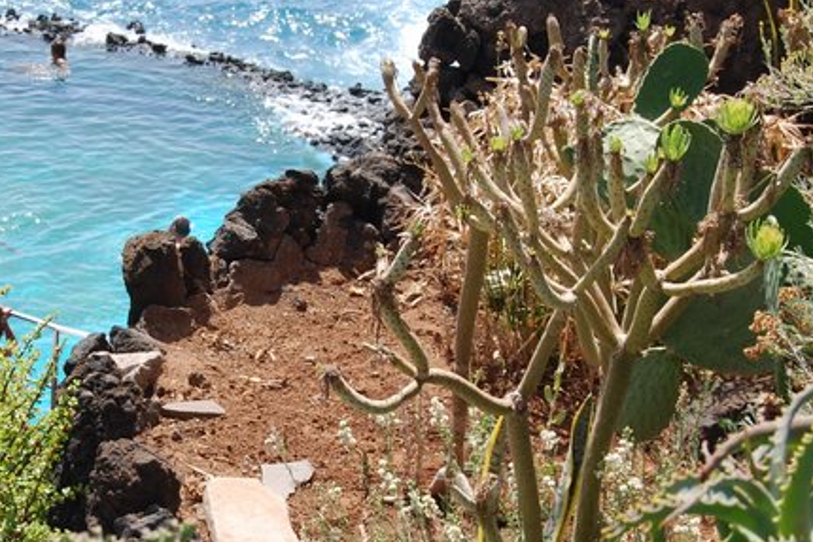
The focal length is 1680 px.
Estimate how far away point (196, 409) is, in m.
6.883
